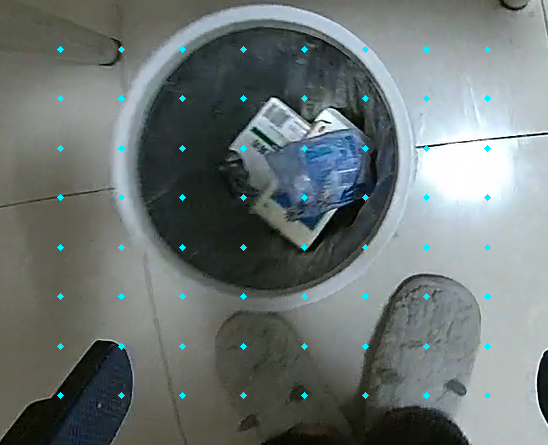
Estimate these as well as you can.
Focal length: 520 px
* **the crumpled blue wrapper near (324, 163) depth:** 47.5 centimetres.
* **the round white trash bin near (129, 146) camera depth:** 41.8 centimetres.
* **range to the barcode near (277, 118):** 50.6 centimetres.
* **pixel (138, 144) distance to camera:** 43.1 centimetres.
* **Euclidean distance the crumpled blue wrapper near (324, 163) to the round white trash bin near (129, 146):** 17.7 centimetres.
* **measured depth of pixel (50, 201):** 71.0 centimetres.
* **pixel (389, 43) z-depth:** 58.6 centimetres.
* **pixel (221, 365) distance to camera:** 66.2 centimetres.
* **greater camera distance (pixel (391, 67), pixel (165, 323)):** Pixel (165, 323).
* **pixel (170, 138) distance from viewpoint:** 47.9 centimetres.
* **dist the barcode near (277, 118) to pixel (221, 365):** 33.8 centimetres.
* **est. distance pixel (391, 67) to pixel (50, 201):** 51.2 centimetres.
